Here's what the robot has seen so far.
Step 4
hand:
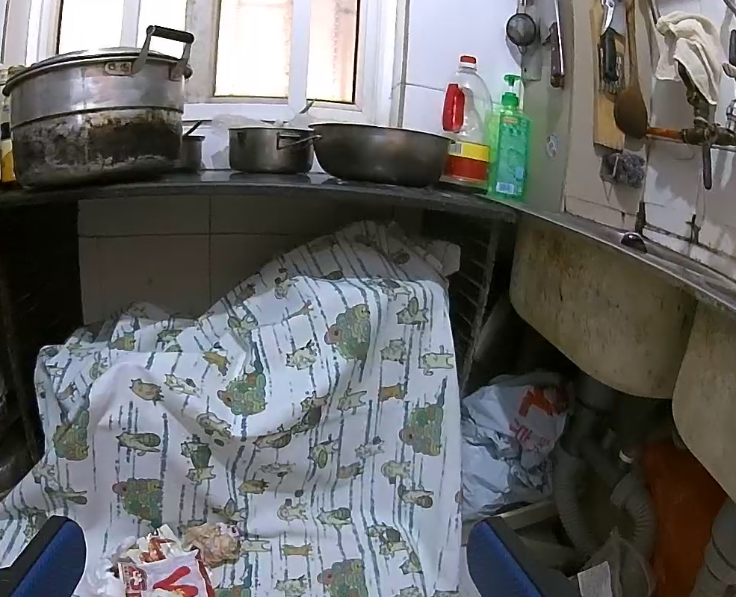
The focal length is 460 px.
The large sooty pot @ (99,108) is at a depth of 45.4 centimetres.
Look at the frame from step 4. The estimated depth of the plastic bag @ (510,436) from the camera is 73.3 centimetres.
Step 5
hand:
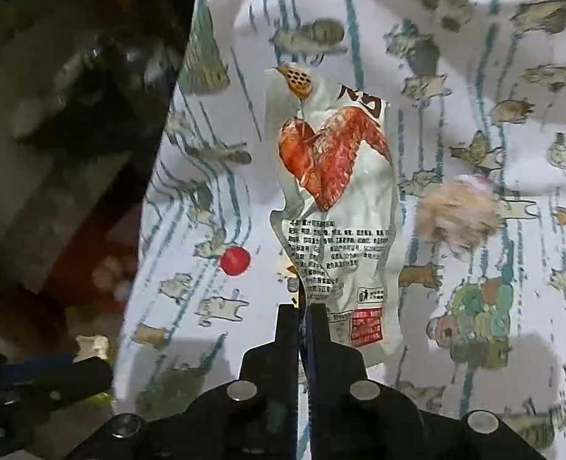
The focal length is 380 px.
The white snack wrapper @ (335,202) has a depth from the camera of 13.5 centimetres.
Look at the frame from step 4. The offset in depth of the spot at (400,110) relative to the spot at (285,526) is 30.9 centimetres.
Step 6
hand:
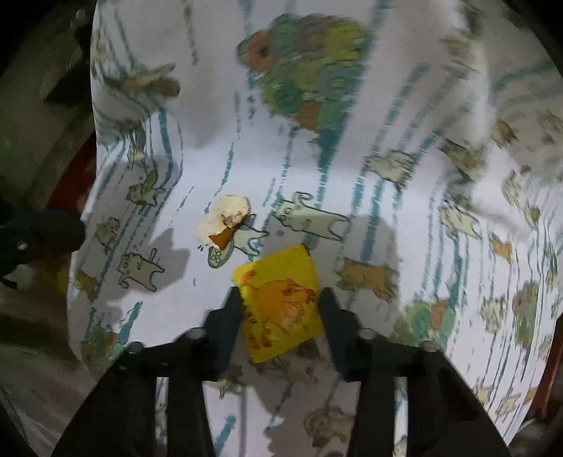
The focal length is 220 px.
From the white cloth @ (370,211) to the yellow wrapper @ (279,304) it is 9.3 centimetres.
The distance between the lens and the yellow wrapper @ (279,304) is 11.7 centimetres.
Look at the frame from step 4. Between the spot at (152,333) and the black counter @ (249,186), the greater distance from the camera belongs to the spot at (152,333).
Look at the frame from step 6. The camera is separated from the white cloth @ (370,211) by 15.0 centimetres.
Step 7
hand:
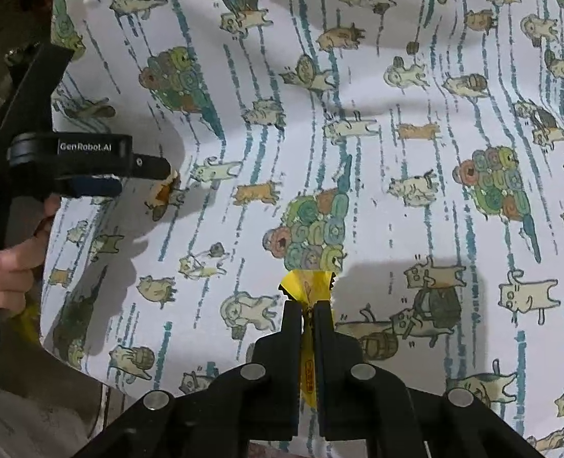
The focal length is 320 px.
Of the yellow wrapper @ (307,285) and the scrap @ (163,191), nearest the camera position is the yellow wrapper.
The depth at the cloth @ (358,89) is 26.3 centimetres.
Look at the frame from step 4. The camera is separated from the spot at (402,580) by 52.6 centimetres.
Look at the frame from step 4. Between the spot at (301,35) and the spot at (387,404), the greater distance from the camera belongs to the spot at (301,35).
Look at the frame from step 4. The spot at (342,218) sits 93.2 centimetres from the camera.
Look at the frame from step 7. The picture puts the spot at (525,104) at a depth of 22.5 centimetres.
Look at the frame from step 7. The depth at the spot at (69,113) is 25.5 centimetres.
